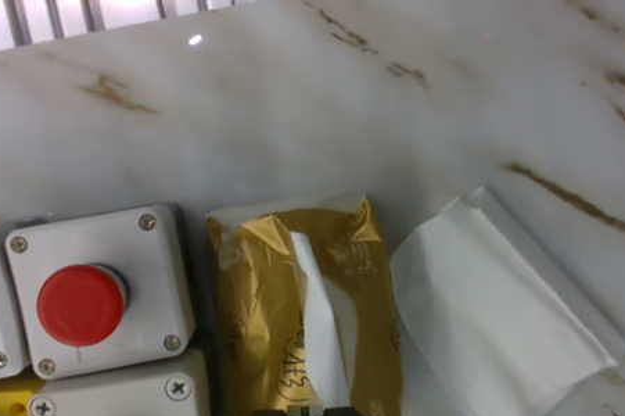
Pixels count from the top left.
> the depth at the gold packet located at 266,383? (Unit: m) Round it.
0.32
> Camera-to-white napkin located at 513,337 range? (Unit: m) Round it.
0.37
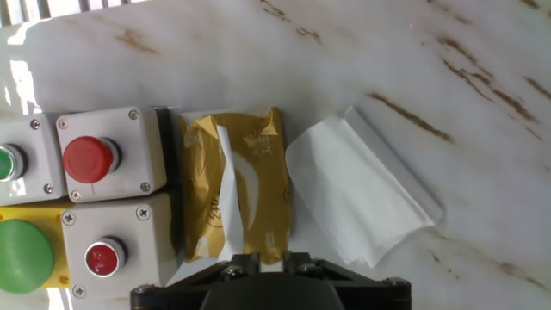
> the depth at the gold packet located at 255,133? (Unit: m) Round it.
0.33
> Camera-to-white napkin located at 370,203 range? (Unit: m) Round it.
0.36
